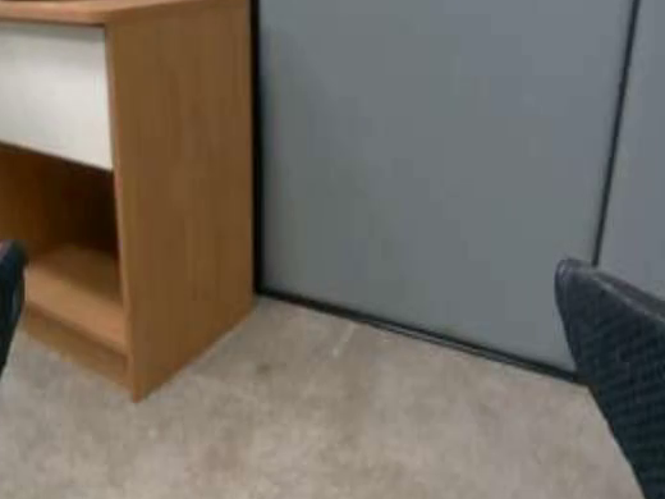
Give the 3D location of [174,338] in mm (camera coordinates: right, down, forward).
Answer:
(-254, 107, 961)

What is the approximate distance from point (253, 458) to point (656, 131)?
62.8 centimetres

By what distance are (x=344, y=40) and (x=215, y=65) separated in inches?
8.42

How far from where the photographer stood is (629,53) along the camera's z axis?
885 mm

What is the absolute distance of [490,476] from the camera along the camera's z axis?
813 mm

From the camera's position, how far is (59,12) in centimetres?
76.9

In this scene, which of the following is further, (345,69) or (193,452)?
(345,69)

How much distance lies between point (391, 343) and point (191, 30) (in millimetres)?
505

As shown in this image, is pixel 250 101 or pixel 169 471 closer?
pixel 169 471

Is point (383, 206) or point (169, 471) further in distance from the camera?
point (383, 206)

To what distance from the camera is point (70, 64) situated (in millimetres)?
803

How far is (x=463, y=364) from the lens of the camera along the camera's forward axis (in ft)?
3.386

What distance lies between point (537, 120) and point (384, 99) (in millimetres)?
229

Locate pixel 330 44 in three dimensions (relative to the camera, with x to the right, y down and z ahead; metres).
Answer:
(-0.009, -0.249, 1.035)

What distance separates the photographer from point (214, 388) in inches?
37.18

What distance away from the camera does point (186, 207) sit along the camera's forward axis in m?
0.940

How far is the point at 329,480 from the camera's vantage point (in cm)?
79.1

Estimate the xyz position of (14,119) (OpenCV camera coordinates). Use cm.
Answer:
(-48.4, -14.9, 89.2)

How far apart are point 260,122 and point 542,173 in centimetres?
47.0

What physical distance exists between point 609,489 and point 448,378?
0.265 m

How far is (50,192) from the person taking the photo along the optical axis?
44.85 inches
